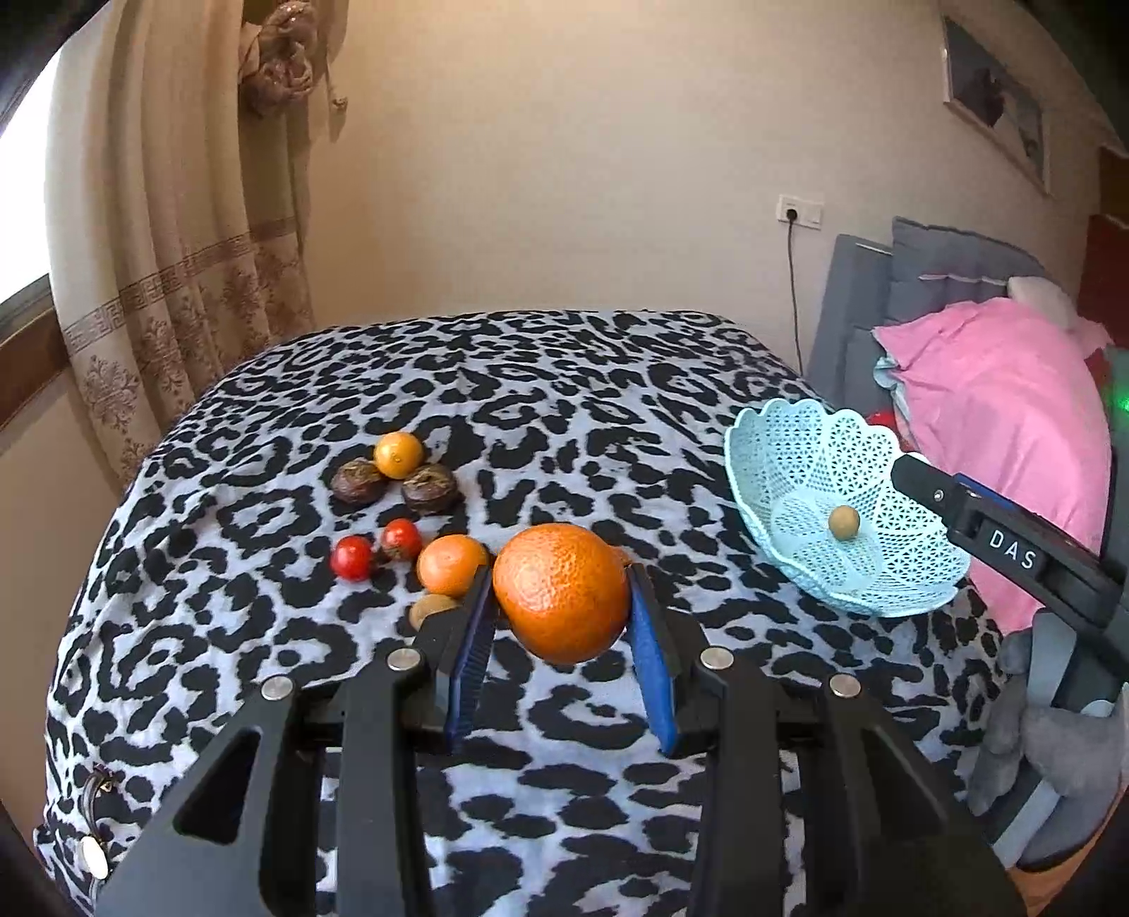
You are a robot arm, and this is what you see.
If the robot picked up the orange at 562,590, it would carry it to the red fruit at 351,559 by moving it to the left in the frame.
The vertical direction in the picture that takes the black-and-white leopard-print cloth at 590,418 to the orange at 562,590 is down.
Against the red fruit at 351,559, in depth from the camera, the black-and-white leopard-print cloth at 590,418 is farther.
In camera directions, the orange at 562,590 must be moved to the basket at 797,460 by 8.1 inches to the right, 1.3 inches up and 9.5 inches forward.
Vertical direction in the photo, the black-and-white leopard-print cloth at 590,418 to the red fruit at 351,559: down.
